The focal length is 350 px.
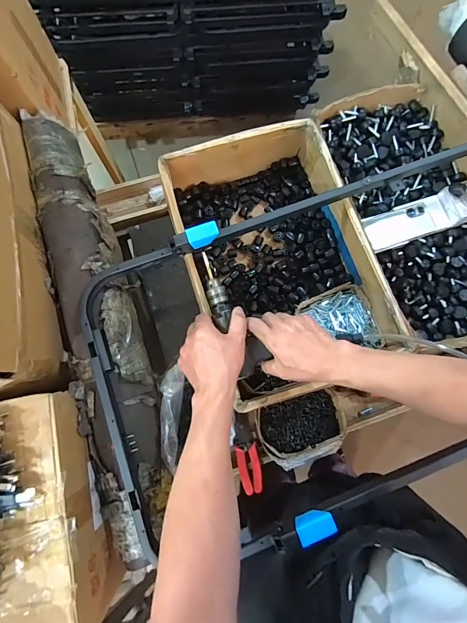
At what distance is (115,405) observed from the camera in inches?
22.63

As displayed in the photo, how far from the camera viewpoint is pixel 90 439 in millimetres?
605

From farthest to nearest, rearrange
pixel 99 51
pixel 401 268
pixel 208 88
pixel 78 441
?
pixel 208 88
pixel 99 51
pixel 401 268
pixel 78 441

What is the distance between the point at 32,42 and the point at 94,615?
109.6cm

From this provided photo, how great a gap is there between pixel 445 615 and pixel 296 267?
610 mm

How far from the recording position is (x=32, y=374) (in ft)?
1.879

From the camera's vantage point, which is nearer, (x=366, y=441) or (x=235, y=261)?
(x=235, y=261)

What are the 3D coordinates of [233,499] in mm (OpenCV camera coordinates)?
(1, 230, 452)

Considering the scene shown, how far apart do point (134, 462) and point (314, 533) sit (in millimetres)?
287

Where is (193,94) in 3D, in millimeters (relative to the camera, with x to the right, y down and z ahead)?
(-164, -900, 1379)

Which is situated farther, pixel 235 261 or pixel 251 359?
pixel 235 261

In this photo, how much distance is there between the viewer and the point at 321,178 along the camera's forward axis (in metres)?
0.755

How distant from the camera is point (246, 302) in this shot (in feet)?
2.572

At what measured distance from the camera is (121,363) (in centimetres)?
60.8

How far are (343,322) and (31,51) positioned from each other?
2.980 ft

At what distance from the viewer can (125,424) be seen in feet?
1.951

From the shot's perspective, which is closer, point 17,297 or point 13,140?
point 17,297

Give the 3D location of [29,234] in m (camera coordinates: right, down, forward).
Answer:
(-0.363, -0.140, 0.616)

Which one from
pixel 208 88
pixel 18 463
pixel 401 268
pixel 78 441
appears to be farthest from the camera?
pixel 208 88

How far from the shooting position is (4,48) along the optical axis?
60.8cm

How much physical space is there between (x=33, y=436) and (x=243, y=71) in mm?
1473

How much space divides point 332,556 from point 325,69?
1.589 m

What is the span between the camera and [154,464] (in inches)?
23.66
